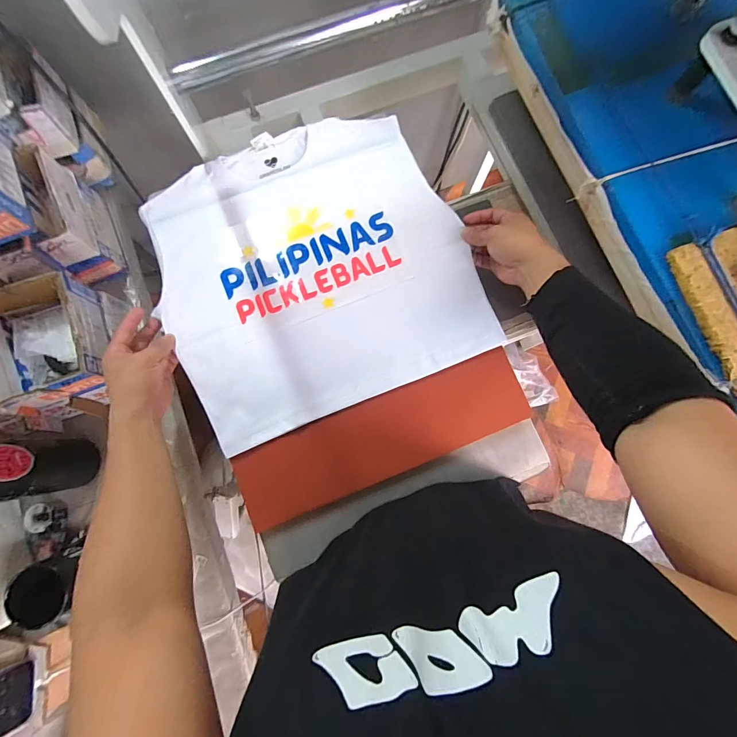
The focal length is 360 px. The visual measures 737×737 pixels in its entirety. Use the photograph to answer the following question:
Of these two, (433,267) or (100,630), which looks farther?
(433,267)

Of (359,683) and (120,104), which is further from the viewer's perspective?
(120,104)

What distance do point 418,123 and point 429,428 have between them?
3.503 feet

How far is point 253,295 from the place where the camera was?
52.6 cm

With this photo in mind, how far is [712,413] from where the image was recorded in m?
0.282

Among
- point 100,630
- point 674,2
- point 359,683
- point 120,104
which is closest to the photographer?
point 359,683

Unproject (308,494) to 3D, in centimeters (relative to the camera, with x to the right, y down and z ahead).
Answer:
(-8.2, 17.3, 49.8)

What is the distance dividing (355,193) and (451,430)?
0.380 meters

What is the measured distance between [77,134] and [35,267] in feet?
0.803

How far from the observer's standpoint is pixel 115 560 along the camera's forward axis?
0.325 metres

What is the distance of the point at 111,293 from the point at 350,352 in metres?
0.462

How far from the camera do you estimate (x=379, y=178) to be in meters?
0.553

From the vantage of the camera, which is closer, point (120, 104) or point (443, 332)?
point (443, 332)

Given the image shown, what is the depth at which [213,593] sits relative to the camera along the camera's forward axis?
0.584 m

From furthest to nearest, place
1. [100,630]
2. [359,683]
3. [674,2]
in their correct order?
[674,2]
[100,630]
[359,683]

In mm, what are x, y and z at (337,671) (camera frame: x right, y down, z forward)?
(-17, 170, 203)

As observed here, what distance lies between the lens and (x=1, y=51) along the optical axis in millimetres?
552

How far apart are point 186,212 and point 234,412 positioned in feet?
1.035

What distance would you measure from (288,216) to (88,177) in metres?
0.415

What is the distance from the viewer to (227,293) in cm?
52.4

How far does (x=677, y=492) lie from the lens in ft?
0.805

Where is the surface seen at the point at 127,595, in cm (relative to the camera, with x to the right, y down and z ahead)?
(-20.3, 19.1, 30.5)

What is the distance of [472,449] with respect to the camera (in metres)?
0.512
